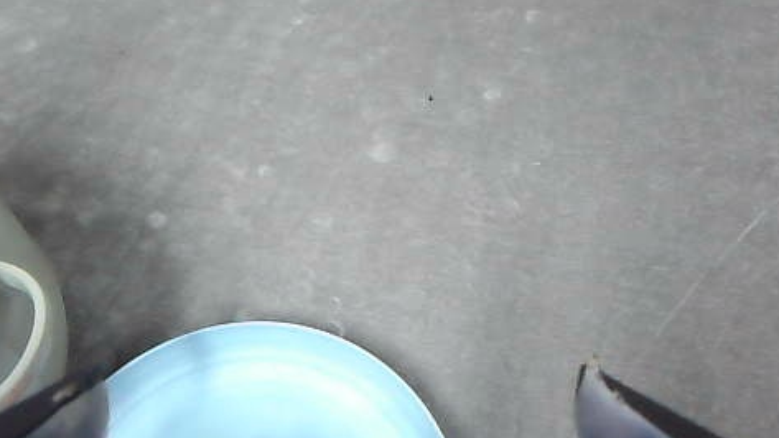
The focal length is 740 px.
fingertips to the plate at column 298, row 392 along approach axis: 21 centimetres.
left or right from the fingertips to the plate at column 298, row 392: Left.
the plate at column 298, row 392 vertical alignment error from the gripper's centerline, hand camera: 14 centimetres down.
